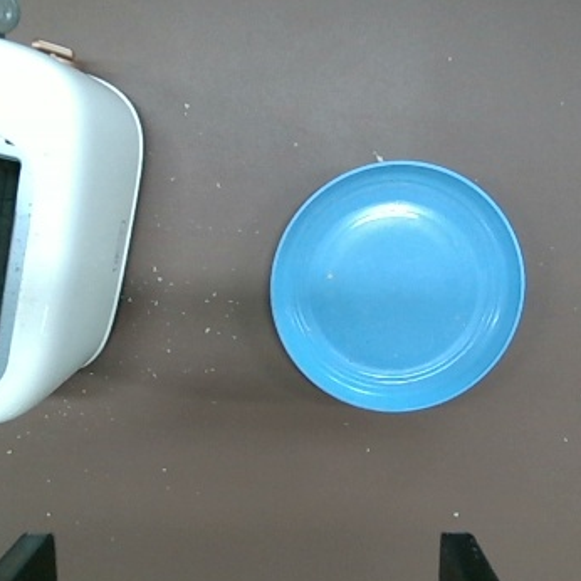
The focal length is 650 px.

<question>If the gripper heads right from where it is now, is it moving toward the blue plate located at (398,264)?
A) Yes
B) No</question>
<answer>A)</answer>
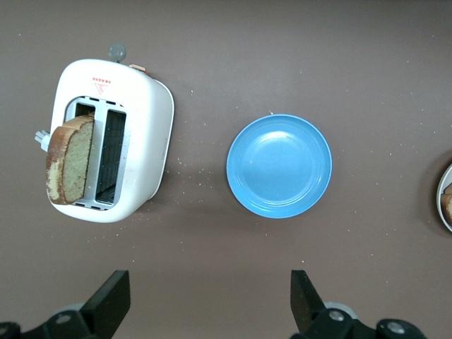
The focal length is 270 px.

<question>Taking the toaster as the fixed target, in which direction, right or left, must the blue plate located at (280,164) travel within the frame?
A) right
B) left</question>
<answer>B)</answer>
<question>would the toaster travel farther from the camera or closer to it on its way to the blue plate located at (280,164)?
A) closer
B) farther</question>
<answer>B)</answer>
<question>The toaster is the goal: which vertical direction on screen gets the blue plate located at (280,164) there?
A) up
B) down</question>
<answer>A)</answer>
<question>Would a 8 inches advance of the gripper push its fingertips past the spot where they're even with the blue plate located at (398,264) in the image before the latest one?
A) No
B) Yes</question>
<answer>A)</answer>
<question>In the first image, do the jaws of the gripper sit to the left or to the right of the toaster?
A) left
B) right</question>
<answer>B)</answer>
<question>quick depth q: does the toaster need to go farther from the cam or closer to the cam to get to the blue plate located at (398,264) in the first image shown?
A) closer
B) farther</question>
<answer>B)</answer>
